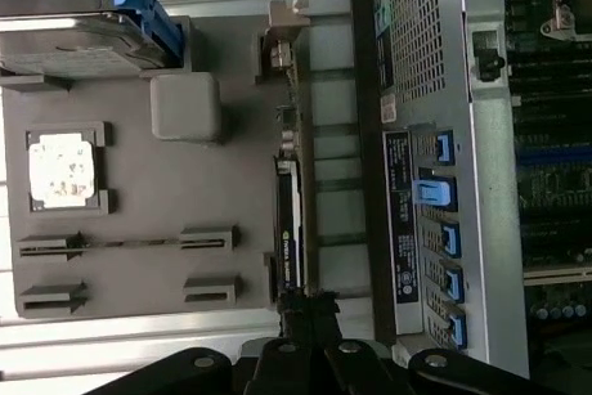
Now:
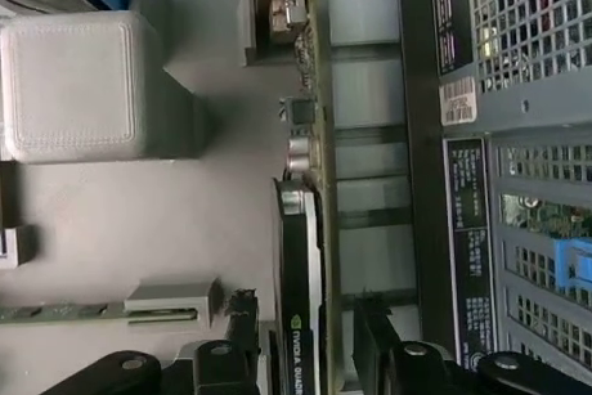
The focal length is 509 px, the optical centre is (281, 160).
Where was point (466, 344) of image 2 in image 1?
[398, 266]
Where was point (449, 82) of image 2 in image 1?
[384, 96]
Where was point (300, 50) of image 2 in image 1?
[289, 78]
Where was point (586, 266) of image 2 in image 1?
[424, 192]
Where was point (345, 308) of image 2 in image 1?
[320, 244]
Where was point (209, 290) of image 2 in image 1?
[231, 228]
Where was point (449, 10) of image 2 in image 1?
[383, 51]
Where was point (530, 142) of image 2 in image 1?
[425, 133]
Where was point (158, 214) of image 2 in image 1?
[197, 181]
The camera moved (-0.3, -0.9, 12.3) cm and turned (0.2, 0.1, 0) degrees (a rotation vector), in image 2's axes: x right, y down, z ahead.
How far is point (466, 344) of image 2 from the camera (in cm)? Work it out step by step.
Same point in image 1: (398, 266)
Lens distortion: small
Corrected for the turn = (398, 266) rotated by (-0.2, -0.1, 0) degrees = (397, 268)
Parallax in y = 268 - 344 = -76 px
Pixels from centre = 268 - 160 = 108 px
Depth = (focal length * move down - pixels from centre * move ahead) / parallax = (509 * (-0.9) - 108 * 12.3) / (-76) = (-458.1 - 1328.4) / (-76) = -1786.5 / (-76) = 23.5 cm
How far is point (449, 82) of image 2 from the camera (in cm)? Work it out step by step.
Same point in image 1: (384, 96)
Lens distortion: small
Corrected for the turn = (384, 96) rotated by (-0.2, -0.1, 0) degrees = (383, 98)
Parallax in x = 383 - 449 = -66 px
Pixels from centre = 383 - 281 = 102 px
Depth = (focal length * move right - pixels from centre * move ahead) / parallax = (509 * (-0.3) - 102 * 12.3) / (-66) = (-152.7 - 1254.6) / (-66) = -1407.3 / (-66) = 21.3 cm
